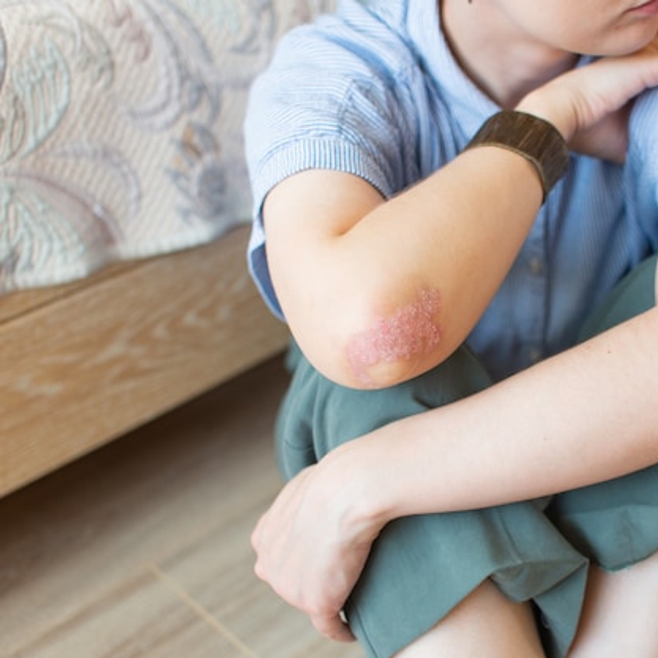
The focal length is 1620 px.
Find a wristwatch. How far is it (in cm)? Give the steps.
Pixel: (527, 144)
Edges: (486, 120), (567, 166)
Span in the image = √((567 − 486)² + (166 − 120)²) = 93 px
Physical span ≈ 6.3 cm
Distance = focal length × physical span / span in the image = 1620 × 6.3 / 93 = 109.7 cm
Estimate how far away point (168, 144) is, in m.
1.314
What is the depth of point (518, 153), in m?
1.087
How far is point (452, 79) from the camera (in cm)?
117.2
